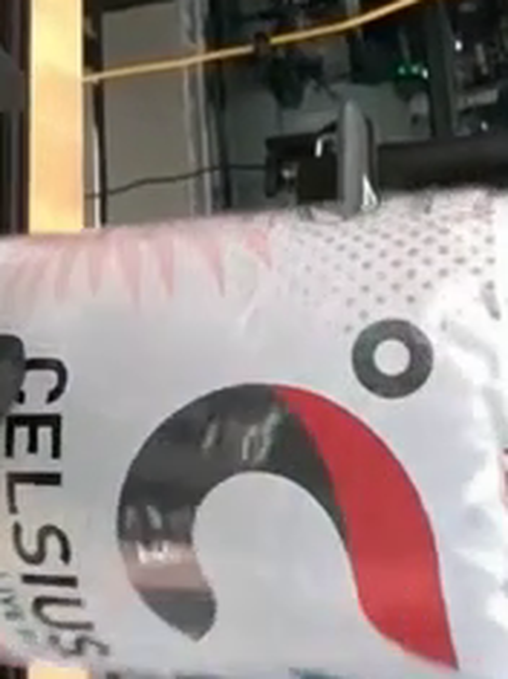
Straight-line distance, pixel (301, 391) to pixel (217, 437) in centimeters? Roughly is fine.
1 cm

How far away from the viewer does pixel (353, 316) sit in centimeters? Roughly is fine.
10 cm

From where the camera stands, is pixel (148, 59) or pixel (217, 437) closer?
pixel (217, 437)

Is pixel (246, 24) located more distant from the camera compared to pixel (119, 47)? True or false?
true

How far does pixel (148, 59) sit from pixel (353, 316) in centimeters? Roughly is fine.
287 cm

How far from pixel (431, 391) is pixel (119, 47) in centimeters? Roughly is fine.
269 cm

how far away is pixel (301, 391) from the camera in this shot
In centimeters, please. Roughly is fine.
10 cm

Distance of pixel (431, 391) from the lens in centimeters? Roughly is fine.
10 cm

